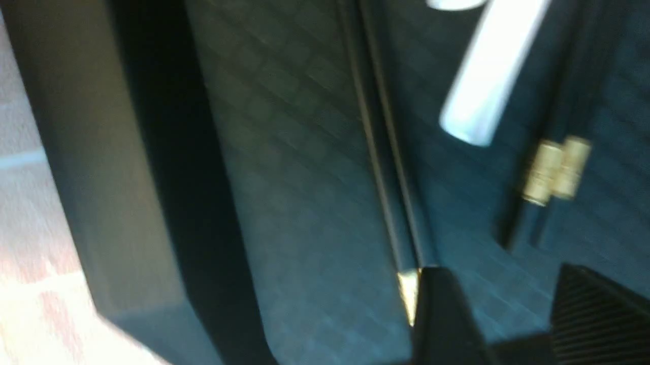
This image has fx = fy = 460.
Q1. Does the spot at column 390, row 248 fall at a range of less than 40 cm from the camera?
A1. Yes

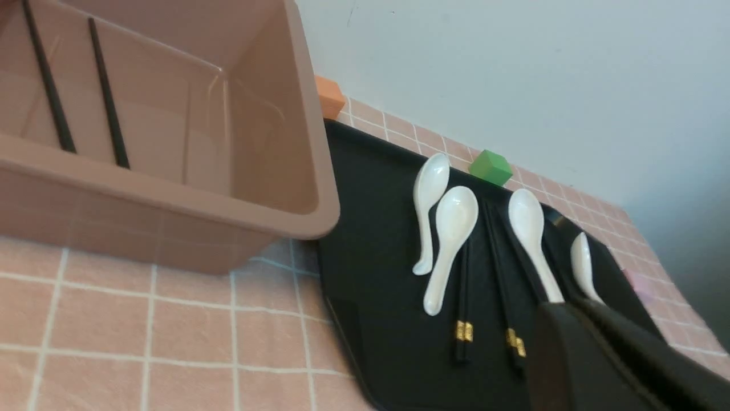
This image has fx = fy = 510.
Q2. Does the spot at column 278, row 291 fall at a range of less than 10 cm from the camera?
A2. No

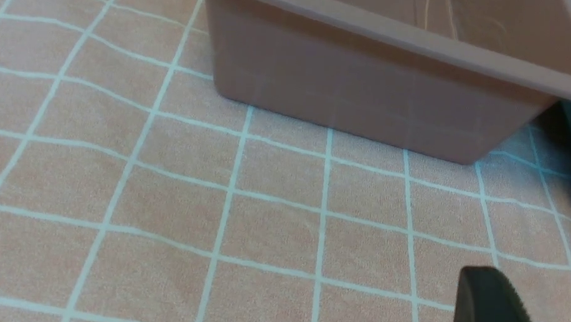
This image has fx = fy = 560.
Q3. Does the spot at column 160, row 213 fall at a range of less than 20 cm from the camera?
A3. No

